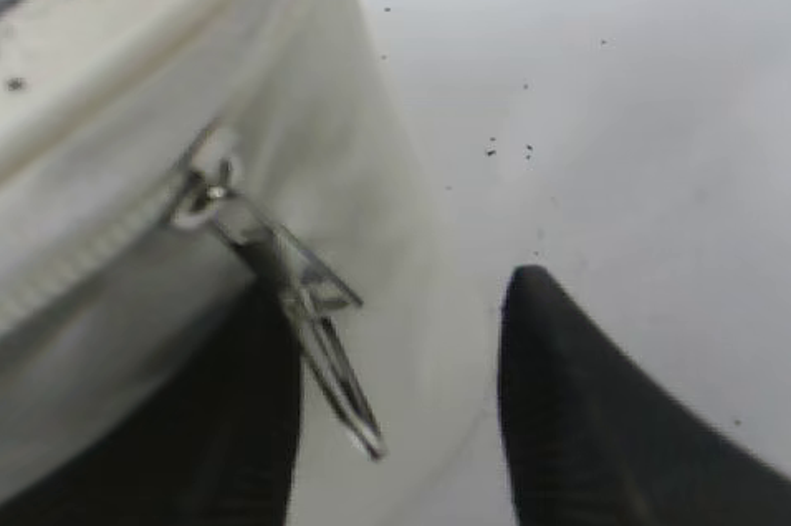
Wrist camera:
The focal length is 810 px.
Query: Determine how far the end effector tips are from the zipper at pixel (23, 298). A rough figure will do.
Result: 6 centimetres
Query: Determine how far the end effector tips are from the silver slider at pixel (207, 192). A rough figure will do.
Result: 5 centimetres
